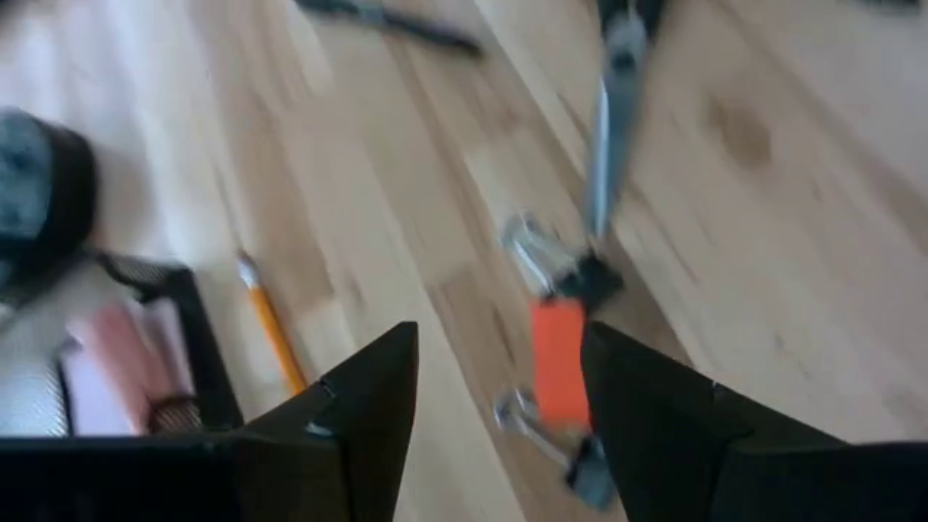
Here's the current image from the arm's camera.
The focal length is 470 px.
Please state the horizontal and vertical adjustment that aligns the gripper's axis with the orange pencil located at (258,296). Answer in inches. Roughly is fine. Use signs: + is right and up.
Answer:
(-5, -2)
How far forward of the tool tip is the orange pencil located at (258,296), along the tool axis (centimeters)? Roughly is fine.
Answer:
13
